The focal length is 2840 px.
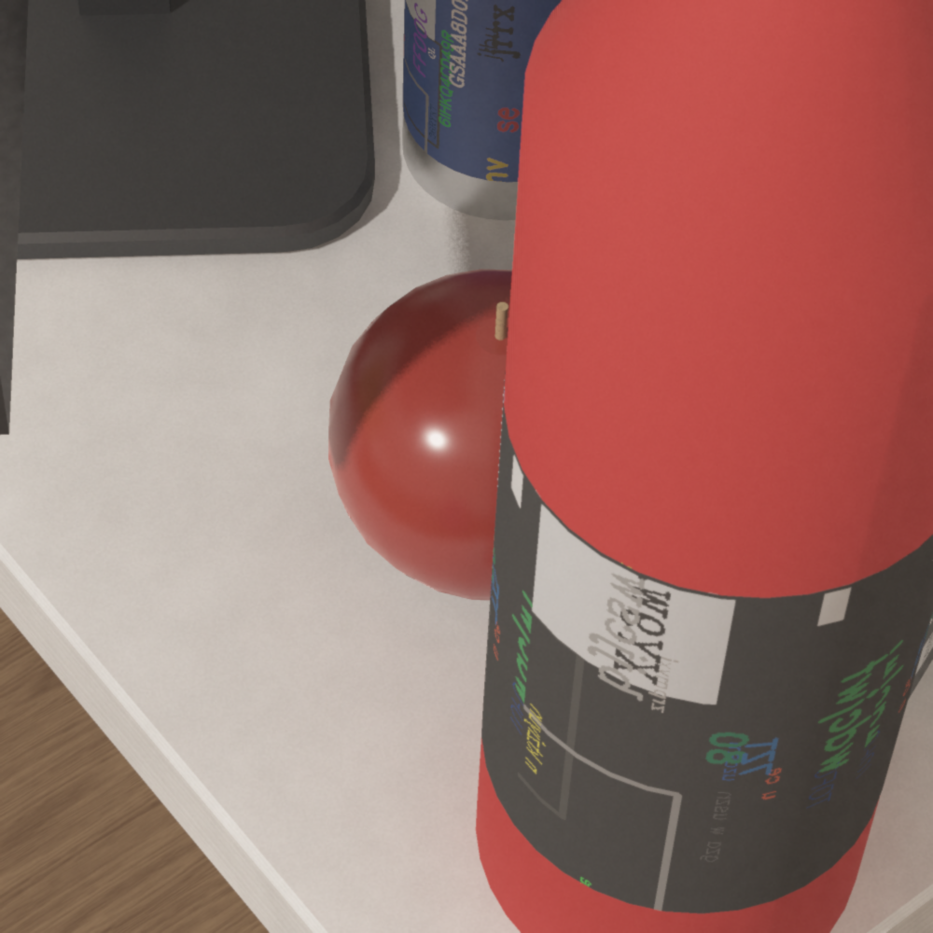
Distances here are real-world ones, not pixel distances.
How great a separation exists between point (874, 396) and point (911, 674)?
0.116 m

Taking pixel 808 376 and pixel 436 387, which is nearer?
pixel 808 376

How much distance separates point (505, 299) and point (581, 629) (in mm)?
142

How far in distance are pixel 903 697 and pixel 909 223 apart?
15.6 centimetres

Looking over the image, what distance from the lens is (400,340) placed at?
0.645 m

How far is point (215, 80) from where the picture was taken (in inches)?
30.44

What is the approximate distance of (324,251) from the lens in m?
0.750

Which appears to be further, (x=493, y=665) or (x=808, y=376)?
(x=493, y=665)

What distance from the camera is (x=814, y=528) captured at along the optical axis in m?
0.482

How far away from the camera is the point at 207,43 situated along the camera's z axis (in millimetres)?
782

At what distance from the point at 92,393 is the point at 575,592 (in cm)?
23.5

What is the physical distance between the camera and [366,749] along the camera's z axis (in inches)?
25.87

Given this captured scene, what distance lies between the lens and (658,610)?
50.6 centimetres

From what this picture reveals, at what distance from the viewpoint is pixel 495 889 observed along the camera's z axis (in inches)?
24.89

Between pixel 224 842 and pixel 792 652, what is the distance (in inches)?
7.42

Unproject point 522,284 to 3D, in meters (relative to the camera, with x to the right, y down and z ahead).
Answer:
(0.009, -0.031, 0.483)

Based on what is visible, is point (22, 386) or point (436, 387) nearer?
point (436, 387)

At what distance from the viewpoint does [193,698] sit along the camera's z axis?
2.179 ft

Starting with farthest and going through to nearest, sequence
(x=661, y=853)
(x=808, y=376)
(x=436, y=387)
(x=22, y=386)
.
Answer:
(x=22, y=386), (x=436, y=387), (x=661, y=853), (x=808, y=376)

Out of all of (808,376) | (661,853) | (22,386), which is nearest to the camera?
(808,376)

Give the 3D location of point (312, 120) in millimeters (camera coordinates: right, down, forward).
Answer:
(-42, -93, 765)

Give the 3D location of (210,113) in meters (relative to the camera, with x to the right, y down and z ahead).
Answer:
(-0.069, -0.095, 0.766)

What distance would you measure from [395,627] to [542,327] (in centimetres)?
21.2
